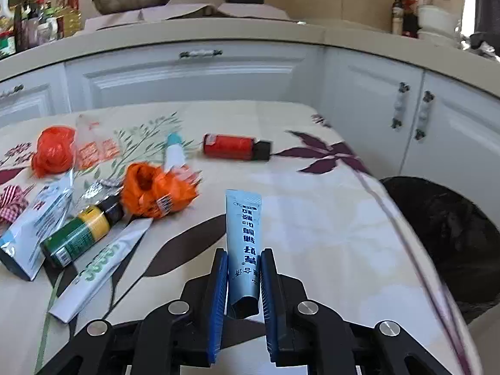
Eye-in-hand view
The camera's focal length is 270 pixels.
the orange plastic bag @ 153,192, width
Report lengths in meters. 0.033 m
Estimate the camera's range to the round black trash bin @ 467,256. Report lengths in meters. 0.315 m
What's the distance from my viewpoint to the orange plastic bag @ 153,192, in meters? 0.177 m
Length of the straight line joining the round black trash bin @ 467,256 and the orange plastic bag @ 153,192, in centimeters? 46.5 cm
